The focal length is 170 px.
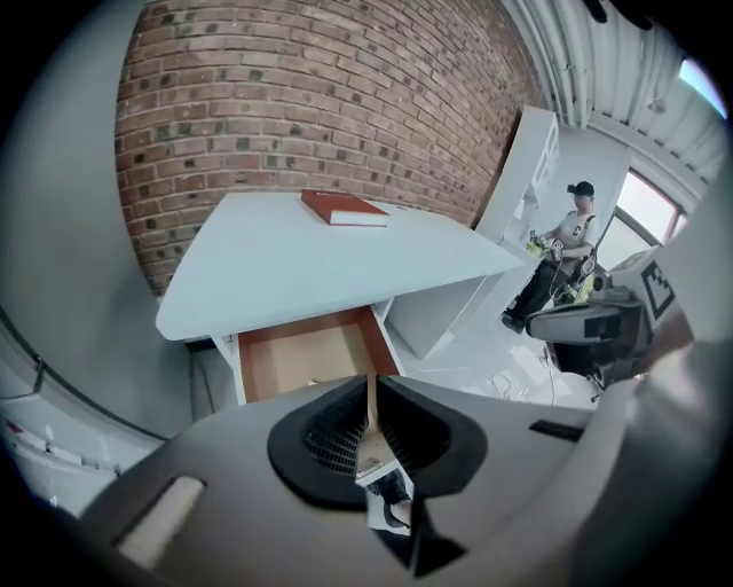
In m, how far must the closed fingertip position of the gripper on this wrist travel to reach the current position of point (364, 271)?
0.169

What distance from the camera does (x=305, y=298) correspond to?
0.601ft

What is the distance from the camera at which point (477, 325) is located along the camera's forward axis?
1427 millimetres

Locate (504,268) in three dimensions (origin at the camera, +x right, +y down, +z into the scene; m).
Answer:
(0.459, -0.076, 0.501)

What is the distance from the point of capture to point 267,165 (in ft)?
1.558

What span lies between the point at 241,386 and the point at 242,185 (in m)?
0.627

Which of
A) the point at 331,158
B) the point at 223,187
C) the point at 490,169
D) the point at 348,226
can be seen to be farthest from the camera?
the point at 490,169

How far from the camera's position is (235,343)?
0.244 metres

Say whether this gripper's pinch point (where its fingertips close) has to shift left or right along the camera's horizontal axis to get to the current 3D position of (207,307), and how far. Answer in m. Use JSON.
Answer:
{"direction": "left", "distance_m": 0.168}

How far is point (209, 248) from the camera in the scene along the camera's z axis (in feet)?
0.679

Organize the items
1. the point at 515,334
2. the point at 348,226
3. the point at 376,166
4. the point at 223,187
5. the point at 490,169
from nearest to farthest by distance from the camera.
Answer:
1. the point at 348,226
2. the point at 223,187
3. the point at 376,166
4. the point at 490,169
5. the point at 515,334

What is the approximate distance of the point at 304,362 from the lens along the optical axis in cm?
36.3

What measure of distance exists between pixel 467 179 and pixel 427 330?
3.585ft

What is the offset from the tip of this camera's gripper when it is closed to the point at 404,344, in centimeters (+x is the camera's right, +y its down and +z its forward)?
(22.4, 29.3, 98.0)

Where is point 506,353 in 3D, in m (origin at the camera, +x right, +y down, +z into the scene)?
(1.193, 0.542, 1.229)

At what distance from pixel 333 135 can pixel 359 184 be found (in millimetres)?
230

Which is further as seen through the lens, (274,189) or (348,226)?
(274,189)

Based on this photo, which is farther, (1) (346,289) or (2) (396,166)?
(2) (396,166)

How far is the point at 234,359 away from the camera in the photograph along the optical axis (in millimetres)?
231

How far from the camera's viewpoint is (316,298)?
0.188 m

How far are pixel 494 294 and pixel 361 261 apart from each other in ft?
5.162

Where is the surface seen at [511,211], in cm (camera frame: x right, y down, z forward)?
(113.9, -64.1, 109.1)

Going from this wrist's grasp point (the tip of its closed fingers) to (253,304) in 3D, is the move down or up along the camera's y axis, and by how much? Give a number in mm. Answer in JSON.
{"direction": "up", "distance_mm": 40}

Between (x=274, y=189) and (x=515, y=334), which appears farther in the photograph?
(x=515, y=334)

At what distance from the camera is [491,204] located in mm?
1208

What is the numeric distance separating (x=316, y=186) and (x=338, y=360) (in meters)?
0.643

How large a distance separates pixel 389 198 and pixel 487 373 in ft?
4.295
